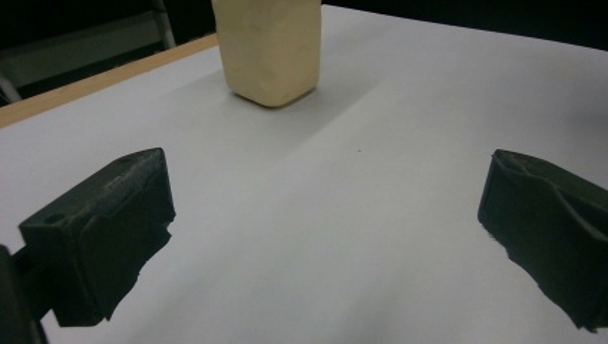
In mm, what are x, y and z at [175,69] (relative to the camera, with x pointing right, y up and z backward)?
(-164, 131, -394)

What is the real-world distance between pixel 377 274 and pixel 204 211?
121 mm

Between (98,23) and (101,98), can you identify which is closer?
(101,98)

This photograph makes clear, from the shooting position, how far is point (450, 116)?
1.011 ft

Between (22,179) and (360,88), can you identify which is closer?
(22,179)

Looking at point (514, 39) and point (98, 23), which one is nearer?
point (514, 39)

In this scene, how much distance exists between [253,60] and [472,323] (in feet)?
0.840

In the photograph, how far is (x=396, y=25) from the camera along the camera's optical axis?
52.2 cm

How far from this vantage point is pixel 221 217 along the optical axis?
210 mm

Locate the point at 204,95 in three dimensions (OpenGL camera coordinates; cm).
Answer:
(-11.0, 8.5, -34.2)

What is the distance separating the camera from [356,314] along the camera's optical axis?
0.161m

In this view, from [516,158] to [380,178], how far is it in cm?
16.1

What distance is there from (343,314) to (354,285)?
0.018 metres

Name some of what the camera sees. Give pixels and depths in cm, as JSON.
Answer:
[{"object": "pale cream plastic cup", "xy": [270, 49], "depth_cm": 27.1}]

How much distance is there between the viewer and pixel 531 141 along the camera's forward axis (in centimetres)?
27.6

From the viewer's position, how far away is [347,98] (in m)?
0.335

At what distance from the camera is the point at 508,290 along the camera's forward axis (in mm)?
170

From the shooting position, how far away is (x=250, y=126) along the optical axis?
294 mm
